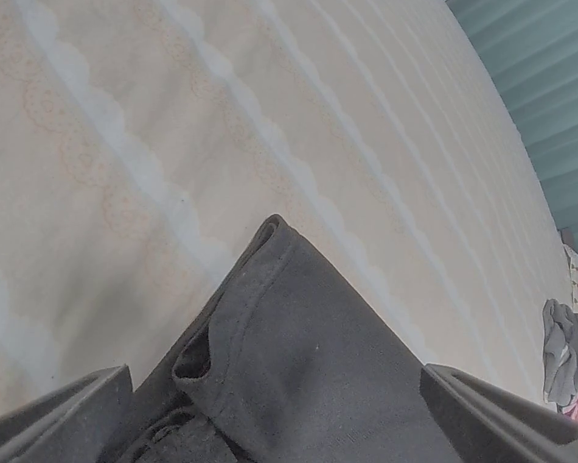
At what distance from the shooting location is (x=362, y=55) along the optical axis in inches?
11.16

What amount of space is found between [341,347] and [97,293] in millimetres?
113

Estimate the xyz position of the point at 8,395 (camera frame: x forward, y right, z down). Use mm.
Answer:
(76, -93, 56)

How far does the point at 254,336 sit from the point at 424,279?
0.561 ft

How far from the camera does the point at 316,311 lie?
0.498 ft

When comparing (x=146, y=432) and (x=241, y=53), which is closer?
(x=146, y=432)

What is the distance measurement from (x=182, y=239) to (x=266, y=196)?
0.053 metres

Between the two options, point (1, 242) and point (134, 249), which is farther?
point (134, 249)

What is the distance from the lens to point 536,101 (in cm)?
117.3

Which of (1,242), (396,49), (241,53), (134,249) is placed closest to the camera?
(1,242)

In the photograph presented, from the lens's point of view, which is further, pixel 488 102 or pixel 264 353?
pixel 488 102

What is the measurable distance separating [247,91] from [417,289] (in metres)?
0.190

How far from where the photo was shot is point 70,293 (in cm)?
9.8

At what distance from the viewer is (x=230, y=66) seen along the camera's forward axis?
17.1cm

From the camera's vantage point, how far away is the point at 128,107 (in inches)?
4.99

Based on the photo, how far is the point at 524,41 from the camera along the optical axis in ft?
3.448

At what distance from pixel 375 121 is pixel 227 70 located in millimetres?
144

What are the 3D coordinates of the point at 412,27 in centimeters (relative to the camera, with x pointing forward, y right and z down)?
(44.2, 20.6, -33.1)

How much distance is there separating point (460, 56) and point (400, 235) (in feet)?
2.222

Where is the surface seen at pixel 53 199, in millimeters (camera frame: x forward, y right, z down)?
(101, -88, -11)

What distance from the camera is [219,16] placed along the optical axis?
0.175m

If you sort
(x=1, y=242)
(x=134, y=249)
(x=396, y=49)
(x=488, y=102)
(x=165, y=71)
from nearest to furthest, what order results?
(x=1, y=242) < (x=134, y=249) < (x=165, y=71) < (x=396, y=49) < (x=488, y=102)

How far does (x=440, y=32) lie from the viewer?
598 millimetres
